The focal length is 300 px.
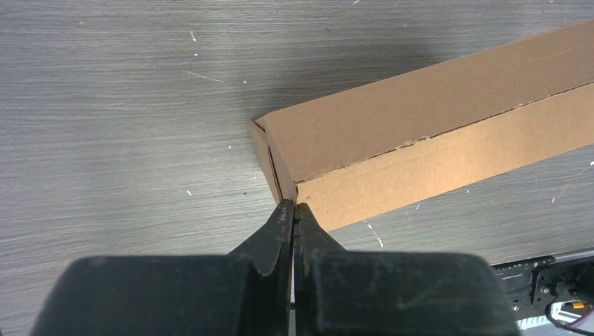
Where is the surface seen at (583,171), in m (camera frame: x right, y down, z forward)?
(0.440, 0.003, 0.460)

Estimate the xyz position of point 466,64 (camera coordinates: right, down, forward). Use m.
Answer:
(0.103, -0.064, 0.182)

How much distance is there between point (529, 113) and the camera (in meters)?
0.183

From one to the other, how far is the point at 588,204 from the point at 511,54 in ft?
1.510

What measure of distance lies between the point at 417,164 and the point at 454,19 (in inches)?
10.68

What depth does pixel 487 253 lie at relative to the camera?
0.459 metres

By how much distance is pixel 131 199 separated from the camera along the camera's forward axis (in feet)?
1.091

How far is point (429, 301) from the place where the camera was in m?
0.030

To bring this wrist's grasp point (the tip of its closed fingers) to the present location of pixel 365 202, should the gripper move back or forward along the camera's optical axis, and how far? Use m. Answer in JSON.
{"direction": "forward", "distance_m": 0.037}

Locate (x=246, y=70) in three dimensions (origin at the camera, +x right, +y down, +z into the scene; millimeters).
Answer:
(-54, -107, 324)

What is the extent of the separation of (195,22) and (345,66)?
16.7 cm

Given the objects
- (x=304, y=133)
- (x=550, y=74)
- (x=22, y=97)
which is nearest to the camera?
(x=304, y=133)

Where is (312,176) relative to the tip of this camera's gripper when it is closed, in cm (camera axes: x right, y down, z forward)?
(1.0, -1.4, 0.2)

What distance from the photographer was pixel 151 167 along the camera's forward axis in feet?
1.079

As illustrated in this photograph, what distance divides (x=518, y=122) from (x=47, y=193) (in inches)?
16.62

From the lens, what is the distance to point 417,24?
13.81 inches

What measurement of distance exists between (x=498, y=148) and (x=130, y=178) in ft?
1.114

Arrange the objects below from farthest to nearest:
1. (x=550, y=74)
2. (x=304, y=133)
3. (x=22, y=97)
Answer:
(x=22, y=97) > (x=550, y=74) > (x=304, y=133)

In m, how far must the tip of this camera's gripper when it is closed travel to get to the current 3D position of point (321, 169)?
0.024

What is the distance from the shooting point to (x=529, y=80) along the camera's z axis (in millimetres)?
181

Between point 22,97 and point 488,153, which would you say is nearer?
point 488,153

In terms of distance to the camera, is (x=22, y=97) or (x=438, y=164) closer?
(x=438, y=164)

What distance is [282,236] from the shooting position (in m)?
0.095

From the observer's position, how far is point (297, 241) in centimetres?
9.4

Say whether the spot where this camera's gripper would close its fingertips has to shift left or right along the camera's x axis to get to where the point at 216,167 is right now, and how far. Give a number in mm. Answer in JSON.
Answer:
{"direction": "left", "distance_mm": 88}

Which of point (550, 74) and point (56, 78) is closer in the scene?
point (550, 74)

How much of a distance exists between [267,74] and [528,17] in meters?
0.340
